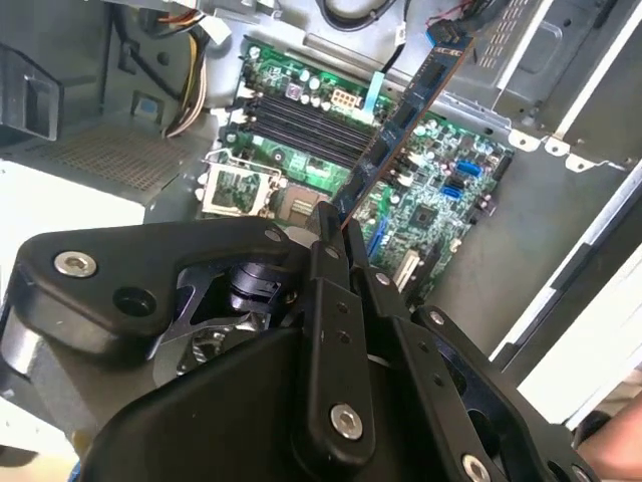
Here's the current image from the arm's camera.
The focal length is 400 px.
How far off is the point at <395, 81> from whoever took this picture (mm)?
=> 336mm
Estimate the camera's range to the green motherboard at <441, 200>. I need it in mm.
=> 369mm
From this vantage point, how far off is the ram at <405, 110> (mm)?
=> 149mm
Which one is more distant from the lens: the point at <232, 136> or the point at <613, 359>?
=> the point at <613, 359>
